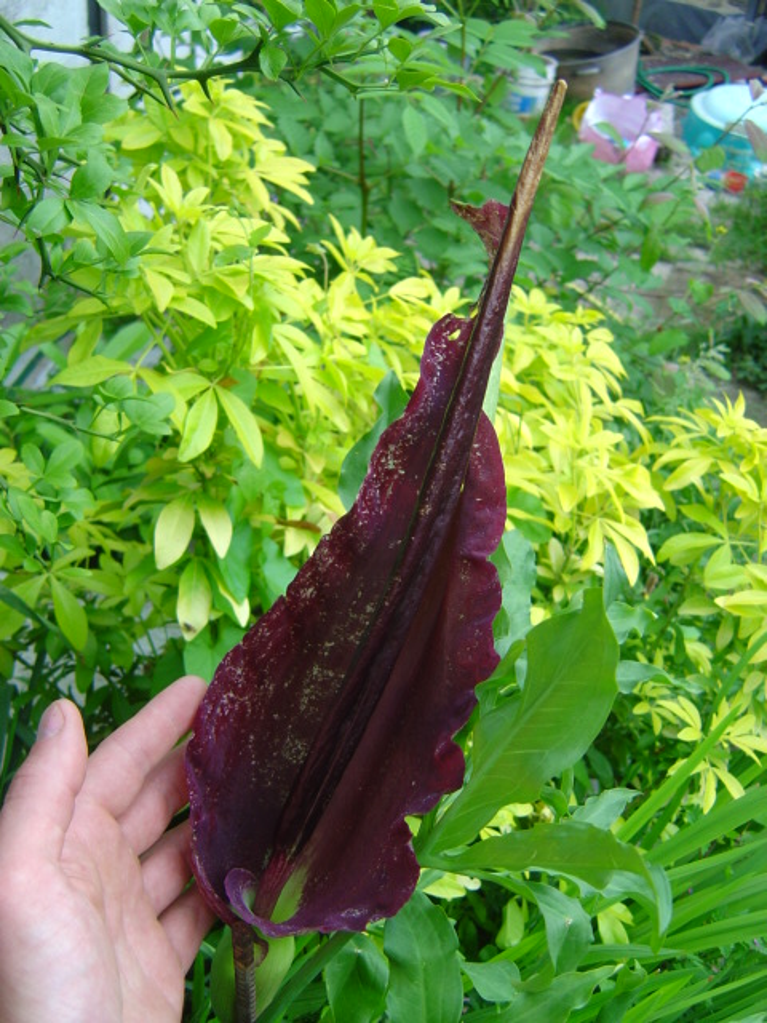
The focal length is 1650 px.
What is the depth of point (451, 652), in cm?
81.9
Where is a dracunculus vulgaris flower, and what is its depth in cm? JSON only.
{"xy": [366, 654], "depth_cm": 83.9}
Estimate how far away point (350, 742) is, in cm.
84.9
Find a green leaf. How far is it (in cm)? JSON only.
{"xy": [537, 721], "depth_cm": 78.3}
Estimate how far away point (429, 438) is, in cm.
81.5
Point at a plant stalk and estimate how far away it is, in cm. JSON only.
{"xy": [243, 974], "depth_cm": 84.7}
